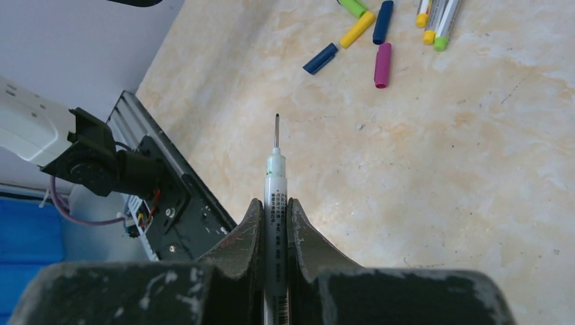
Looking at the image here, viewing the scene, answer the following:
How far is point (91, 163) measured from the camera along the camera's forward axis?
359 millimetres

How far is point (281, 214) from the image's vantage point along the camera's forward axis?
0.122 m

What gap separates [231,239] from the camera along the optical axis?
93 millimetres

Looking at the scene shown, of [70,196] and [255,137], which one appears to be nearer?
[255,137]

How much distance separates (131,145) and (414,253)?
53.6cm

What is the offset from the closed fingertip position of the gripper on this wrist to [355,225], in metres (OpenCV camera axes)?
(0.063, 0.033, 0.107)

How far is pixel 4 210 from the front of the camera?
61.4 centimetres

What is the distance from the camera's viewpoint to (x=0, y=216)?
0.600m

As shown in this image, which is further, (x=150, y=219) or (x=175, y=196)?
(x=150, y=219)

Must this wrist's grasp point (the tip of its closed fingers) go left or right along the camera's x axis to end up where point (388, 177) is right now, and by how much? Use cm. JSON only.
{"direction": "right", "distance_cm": 9.0}

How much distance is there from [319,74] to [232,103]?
0.139 metres

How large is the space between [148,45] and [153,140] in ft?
0.878

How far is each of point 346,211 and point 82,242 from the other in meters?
0.587

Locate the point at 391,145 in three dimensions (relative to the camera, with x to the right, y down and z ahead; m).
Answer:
(0.090, -0.017, 0.255)

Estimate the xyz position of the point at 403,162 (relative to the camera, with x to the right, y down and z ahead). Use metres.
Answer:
(0.097, -0.001, 0.245)

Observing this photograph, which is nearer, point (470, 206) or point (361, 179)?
point (470, 206)

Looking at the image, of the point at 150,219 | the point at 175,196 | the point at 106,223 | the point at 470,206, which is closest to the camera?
the point at 470,206

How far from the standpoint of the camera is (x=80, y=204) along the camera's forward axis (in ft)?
2.131

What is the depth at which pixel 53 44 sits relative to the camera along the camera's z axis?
546 mm

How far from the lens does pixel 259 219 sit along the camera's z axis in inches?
4.47

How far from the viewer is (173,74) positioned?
54.2 centimetres

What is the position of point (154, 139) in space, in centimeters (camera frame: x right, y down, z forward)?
(-23.1, -4.4, 50.7)

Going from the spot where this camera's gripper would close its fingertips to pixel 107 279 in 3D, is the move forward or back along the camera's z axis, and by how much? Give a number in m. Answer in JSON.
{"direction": "back", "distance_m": 0.116}

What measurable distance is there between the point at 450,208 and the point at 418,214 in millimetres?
23

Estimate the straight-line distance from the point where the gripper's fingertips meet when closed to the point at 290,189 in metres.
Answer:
0.160

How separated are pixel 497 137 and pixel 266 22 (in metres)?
0.324

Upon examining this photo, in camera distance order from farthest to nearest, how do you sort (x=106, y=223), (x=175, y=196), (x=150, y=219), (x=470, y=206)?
1. (x=106, y=223)
2. (x=150, y=219)
3. (x=175, y=196)
4. (x=470, y=206)
